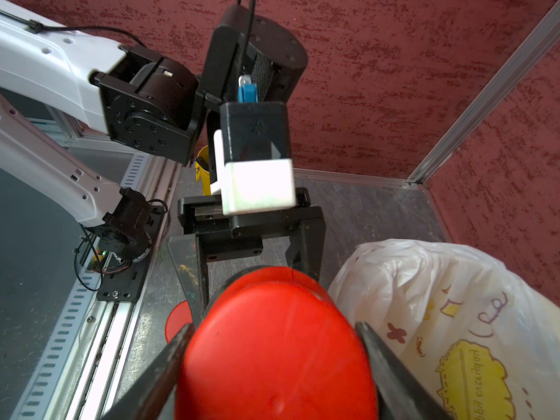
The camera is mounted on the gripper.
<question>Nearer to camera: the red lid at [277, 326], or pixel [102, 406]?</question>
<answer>the red lid at [277, 326]</answer>
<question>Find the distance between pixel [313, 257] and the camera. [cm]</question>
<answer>17 cm</answer>
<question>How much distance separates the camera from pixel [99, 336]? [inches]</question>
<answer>15 in</answer>
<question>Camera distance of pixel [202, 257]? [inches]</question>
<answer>7 in</answer>
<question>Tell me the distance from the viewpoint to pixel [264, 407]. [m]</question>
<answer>0.07 m</answer>
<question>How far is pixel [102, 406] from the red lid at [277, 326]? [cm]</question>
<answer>46 cm</answer>
